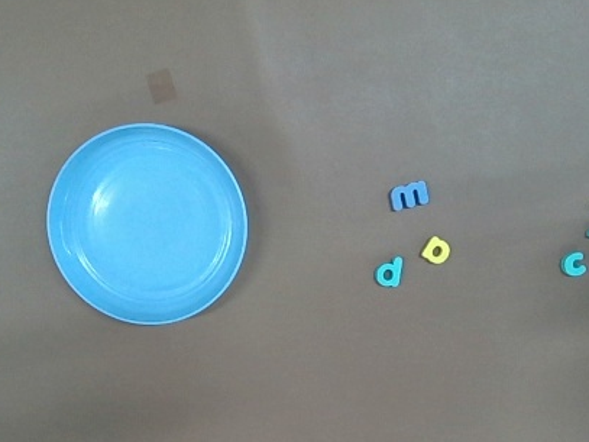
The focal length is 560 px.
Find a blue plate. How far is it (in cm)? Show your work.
Pixel: (148, 209)
Edges: (147, 123), (147, 323)
Apparent span = 323 - 123 = 200 px
True span ~ 19.8 cm
Depth = focal length * true span / apparent span = 560 * 19.8 / 200 = 55.4 cm
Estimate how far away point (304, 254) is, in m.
0.58
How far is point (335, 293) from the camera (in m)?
0.59
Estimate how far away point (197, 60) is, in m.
0.55
